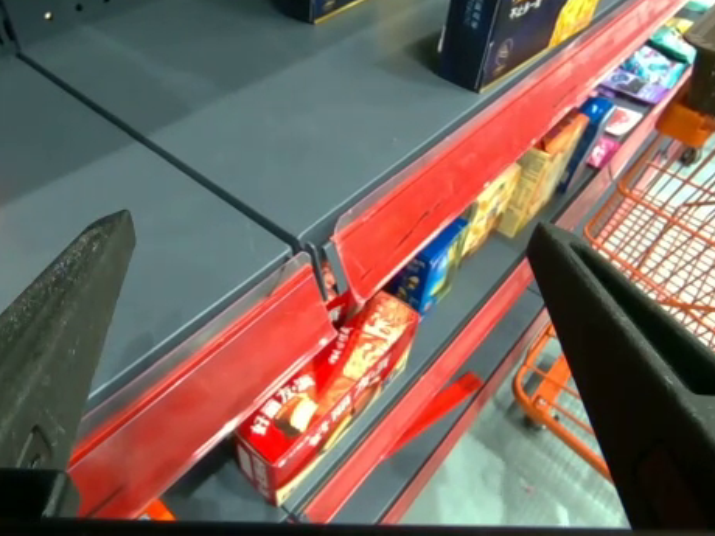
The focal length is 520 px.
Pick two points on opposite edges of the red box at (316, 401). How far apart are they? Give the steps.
True size ≈ 25.5 cm
Edge pixels: (248, 478), (404, 304)
Apparent size = √((404 − 248)² + (478 − 304)²) = 234 px
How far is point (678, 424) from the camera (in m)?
0.077
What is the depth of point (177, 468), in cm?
20.2
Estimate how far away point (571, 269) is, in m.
0.105
